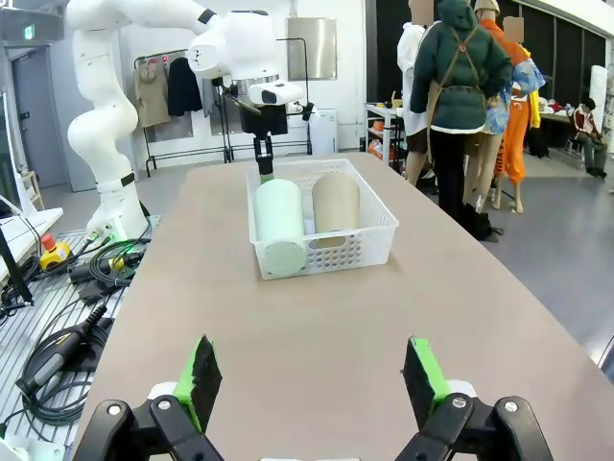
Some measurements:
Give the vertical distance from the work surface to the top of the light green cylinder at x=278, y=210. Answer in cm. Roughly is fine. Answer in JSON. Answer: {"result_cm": 10}
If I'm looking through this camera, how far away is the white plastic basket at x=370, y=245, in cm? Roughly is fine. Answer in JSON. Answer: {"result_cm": 50}
